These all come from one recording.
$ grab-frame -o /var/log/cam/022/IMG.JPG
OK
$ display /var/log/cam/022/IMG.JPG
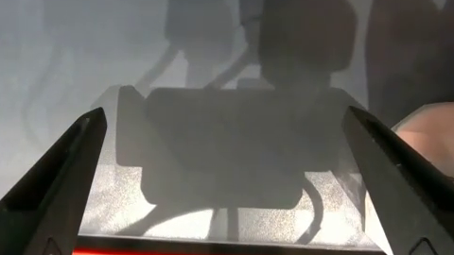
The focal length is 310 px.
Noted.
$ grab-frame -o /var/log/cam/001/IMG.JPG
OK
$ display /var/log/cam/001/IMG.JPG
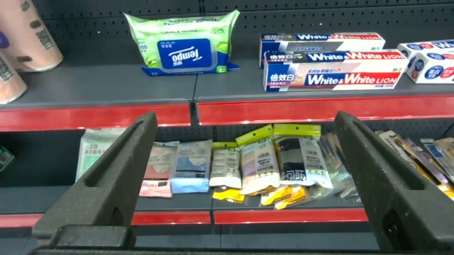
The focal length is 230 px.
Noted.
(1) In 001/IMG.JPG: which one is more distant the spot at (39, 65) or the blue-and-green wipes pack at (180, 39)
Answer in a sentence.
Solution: Comparing how far the spot at (39, 65) and the blue-and-green wipes pack at (180, 39) are from the camera, the farther is the spot at (39, 65).
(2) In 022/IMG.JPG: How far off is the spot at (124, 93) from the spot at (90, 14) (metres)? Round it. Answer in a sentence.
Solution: The spot at (90, 14) and the spot at (124, 93) sit about 0.04m from each other.
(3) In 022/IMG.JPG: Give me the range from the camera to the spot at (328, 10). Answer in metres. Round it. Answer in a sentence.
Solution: The estimated depth of the spot at (328, 10) from the camera is 0.15m.
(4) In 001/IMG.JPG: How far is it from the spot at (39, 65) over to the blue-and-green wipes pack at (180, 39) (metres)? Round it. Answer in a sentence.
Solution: The spot at (39, 65) and the blue-and-green wipes pack at (180, 39) sit about 0.32m from each other.
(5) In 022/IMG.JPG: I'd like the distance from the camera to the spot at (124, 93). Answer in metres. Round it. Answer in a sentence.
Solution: The distance between the lens and the spot at (124, 93) is 0.15m.
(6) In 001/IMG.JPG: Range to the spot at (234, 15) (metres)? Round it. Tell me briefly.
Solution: The camera is separated from the spot at (234, 15) by 0.39m.
